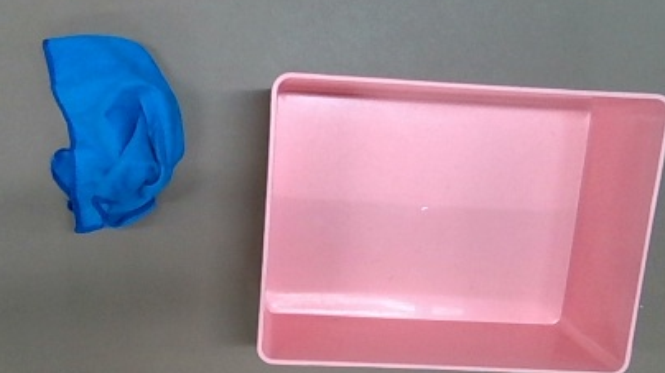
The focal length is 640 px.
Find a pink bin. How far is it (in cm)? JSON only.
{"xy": [458, 224], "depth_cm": 62.3}
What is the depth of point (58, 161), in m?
0.593
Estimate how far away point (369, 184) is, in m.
0.614
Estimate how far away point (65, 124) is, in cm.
60.4
